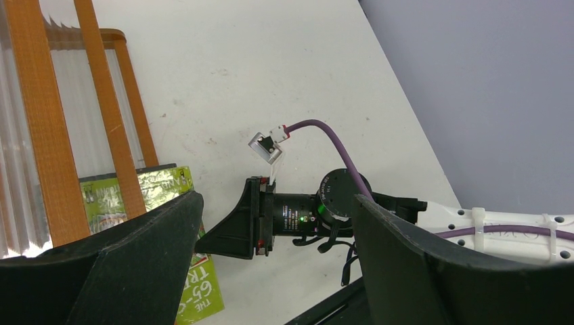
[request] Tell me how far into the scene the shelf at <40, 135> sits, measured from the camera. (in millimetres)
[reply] 189 mm from the camera.
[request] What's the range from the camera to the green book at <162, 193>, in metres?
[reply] About 0.383 m from the camera.
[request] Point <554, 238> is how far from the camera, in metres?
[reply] 0.284 m from the camera.
